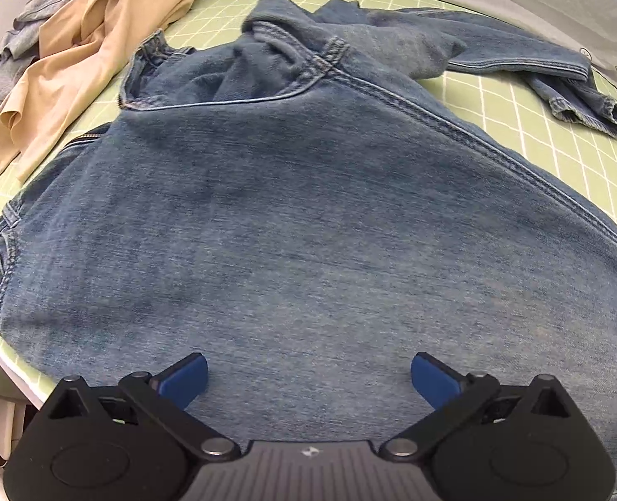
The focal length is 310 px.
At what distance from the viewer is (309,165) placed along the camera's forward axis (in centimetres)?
16.4

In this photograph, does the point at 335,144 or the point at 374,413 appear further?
the point at 335,144

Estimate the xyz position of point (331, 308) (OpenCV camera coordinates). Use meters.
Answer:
(0.011, 0.028, 0.152)

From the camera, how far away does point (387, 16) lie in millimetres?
261

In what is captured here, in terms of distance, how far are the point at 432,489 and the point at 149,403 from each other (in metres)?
0.073

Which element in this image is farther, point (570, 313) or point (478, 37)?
point (478, 37)

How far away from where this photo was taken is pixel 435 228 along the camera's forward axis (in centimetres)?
16.4

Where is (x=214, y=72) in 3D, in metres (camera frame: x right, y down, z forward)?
(-0.060, -0.117, 0.174)

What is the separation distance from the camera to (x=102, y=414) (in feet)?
0.197

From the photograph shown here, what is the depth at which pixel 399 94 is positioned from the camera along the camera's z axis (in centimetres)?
15.6

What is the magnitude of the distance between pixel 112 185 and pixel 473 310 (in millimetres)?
215

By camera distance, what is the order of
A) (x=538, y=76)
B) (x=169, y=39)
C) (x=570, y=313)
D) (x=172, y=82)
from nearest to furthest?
(x=570, y=313)
(x=172, y=82)
(x=538, y=76)
(x=169, y=39)

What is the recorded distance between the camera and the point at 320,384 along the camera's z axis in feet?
0.452

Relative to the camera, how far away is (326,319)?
14.9 centimetres

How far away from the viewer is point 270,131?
0.157 meters

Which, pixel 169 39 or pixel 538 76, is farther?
pixel 169 39

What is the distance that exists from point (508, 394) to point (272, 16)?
0.222 meters

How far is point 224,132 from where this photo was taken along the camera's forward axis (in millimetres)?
156

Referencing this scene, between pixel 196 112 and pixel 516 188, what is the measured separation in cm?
19.1

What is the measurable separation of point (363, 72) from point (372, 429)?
18.8cm

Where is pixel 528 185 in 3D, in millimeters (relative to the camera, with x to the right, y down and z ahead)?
(137, -44, 160)

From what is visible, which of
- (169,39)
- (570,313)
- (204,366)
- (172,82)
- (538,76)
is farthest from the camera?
(169,39)

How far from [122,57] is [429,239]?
40.8 centimetres
